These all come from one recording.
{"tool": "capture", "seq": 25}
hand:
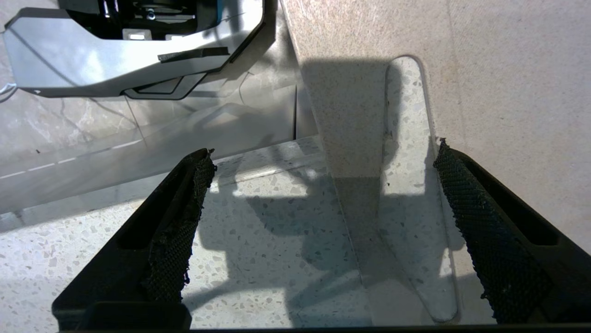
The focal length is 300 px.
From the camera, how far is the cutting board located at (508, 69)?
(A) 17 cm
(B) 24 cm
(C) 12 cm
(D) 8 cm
C

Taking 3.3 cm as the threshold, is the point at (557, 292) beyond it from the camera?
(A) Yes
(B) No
A

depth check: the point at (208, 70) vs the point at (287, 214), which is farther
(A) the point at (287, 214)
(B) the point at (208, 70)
B

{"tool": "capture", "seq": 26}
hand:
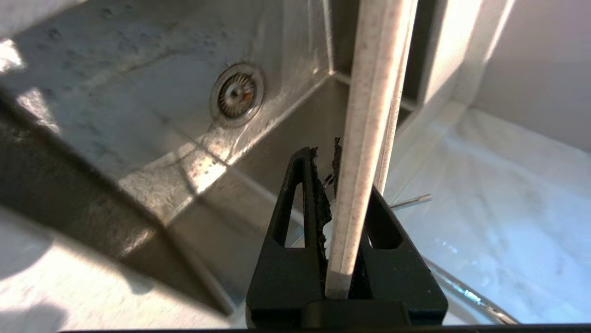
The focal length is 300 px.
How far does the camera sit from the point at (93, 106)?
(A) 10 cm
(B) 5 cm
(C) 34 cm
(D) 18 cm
C

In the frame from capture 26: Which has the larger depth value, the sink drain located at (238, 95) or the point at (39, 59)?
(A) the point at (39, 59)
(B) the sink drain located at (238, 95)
B

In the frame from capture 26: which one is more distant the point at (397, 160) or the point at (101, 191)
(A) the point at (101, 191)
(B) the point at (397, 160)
B

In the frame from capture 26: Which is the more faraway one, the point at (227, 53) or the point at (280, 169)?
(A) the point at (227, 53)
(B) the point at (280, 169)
B

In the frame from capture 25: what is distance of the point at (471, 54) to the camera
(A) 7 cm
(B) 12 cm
B

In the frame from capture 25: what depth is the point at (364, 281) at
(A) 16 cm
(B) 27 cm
A

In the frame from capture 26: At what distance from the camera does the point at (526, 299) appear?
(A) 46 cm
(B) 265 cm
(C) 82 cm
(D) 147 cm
A

